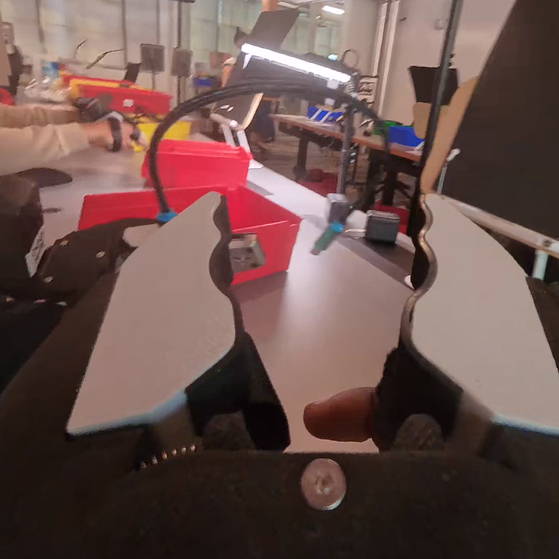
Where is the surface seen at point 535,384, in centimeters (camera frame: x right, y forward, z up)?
(4.5, 6.6, -1.8)

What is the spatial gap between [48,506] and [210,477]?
22mm

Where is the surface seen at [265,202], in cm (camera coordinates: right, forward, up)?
(-2.3, 70.9, 14.8)

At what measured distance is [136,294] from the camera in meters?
0.089

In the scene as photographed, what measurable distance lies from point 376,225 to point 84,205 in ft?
1.831

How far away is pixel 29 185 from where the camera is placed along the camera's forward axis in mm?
305

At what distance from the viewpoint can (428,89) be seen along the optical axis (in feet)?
6.357

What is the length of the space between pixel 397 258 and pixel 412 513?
0.769m

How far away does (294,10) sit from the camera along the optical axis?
1168 mm

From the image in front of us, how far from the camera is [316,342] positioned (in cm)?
52.2

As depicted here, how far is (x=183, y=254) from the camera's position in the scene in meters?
0.099

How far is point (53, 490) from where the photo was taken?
61 mm

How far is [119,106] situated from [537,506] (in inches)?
89.47

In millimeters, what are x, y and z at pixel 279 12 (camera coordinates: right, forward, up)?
(0, 1241, 949)

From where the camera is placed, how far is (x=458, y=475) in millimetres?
53

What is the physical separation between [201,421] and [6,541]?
0.090ft

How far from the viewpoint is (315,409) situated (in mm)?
213

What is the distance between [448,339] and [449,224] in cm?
4.2
